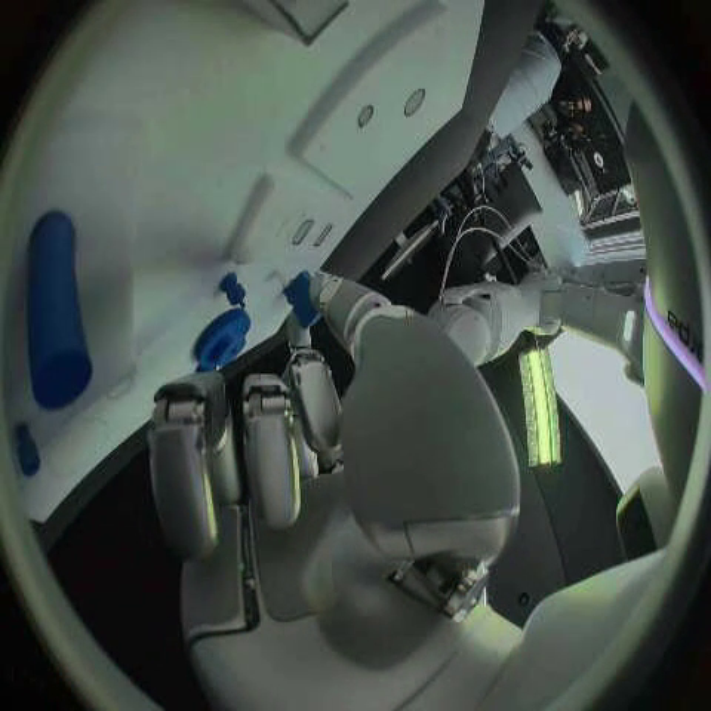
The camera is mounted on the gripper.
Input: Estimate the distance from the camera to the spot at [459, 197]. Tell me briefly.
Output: 628 millimeters.
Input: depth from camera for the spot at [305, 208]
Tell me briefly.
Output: Approximately 128 millimeters.
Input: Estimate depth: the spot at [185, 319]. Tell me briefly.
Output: About 111 millimeters.
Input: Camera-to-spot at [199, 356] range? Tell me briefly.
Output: Looks like 148 millimeters.
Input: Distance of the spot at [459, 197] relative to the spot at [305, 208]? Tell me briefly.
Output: Looks like 799 millimeters.
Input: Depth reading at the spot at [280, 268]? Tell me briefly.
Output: Depth: 180 millimeters.
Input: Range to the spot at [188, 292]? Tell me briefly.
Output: Approximately 98 millimeters.
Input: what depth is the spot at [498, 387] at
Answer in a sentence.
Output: The spot at [498, 387] sits about 1922 millimeters away.
